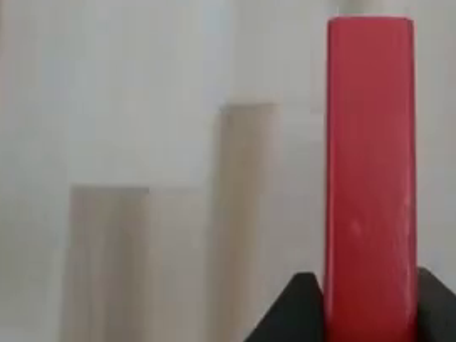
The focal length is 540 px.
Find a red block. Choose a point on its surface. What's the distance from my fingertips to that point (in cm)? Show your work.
Where the fingertips would meet: at (342, 296), depth ~ 10.9 cm
Red block: at (371, 260), depth ~ 8.3 cm
Ahead = object depth - fingertip depth = 8.3 - 10.9 = -2.6 cm
Right of the fingertips ~ 0.2 cm
Down from the fingertips ~ -1.0 cm
Distance = sqrt(ahead**2 + right**2 + down**2) = sqrt((-2.6)**2 + 0.2**2 + (-1.0)**2) = 2.8 cm
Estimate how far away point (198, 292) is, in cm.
13.9
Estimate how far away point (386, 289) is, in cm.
8.3
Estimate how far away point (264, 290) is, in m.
0.137
